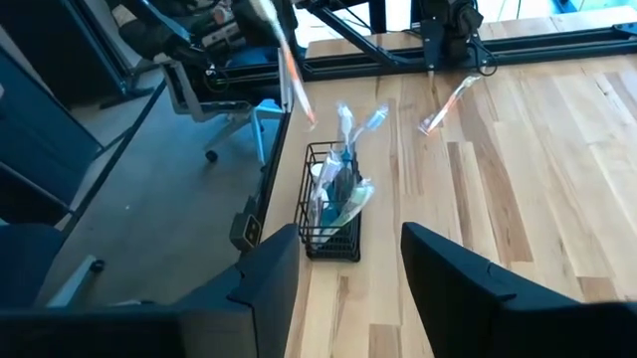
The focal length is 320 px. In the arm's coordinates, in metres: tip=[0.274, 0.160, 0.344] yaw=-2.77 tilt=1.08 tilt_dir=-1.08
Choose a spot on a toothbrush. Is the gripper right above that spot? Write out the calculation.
Toothbrush: pixel (266, 15)
Spot straight below the gripper: below the picture
Gap right in the picture ≈ -0.096 m
Gap up in the picture ≈ 0.343 m
Picture right, in the arm's axes = (cos(yaw), sin(yaw)) = (cos(-2.77), sin(-2.77)) = (-0.932, -0.363)
Picture up, in the arm's axes = (-sin(yaw), cos(yaw)) = (0.363, -0.932)
Move = gap right * picture right + gap up * picture up = -0.096 * (-0.932, -0.363) + 0.343 * (0.363, -0.932) = (0.214, -0.285) m
Target = tip + move = (0.274, 0.160) + (0.214, -0.285) = (0.488, -0.125) m
Distance to move = sqrt(0.214^2 + (-0.285)^2) = 0.356 m
Lined up (within 0.02 m)? 0.356 >= 0.02, so no
